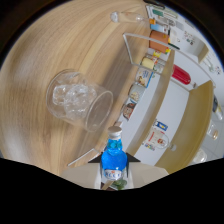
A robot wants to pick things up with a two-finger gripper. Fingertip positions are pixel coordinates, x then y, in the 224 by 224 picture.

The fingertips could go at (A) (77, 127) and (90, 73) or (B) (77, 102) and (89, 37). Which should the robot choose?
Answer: A

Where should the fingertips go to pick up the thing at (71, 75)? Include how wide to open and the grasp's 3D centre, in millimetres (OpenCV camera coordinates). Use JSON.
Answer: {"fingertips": [[69, 129], [97, 75]], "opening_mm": 88, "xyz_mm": [-42, -14, 117]}

